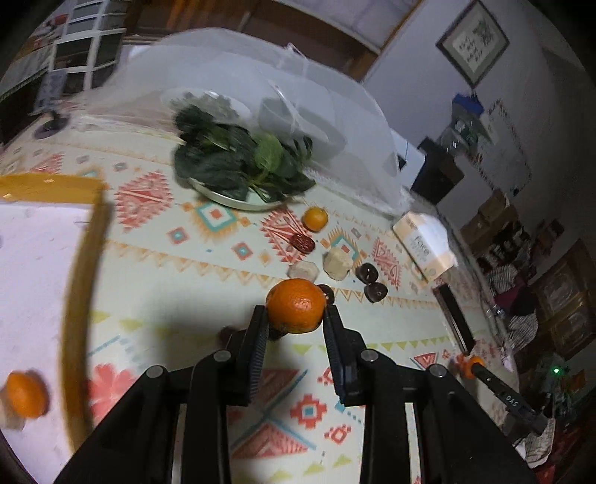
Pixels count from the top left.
Question: depth from camera for the surface at (367, 150)
Answer: The surface at (367, 150) sits about 41.5 cm away.

Question: depth from camera for the surface at (444, 192)
Answer: The surface at (444, 192) sits about 142.9 cm away.

Question: depth from camera for the surface at (464, 328)
Answer: The surface at (464, 328) sits about 35.8 cm away.

Question: depth from camera for the surface at (118, 271)
Answer: The surface at (118, 271) sits about 15.8 cm away.

Question: depth from camera for the surface at (173, 170)
Answer: The surface at (173, 170) sits about 26.1 cm away.

Question: depth from camera for the surface at (350, 142)
Answer: The surface at (350, 142) sits about 41.4 cm away.

Question: Give me the range from the camera to the surface at (205, 129).
Answer: About 24.4 cm.

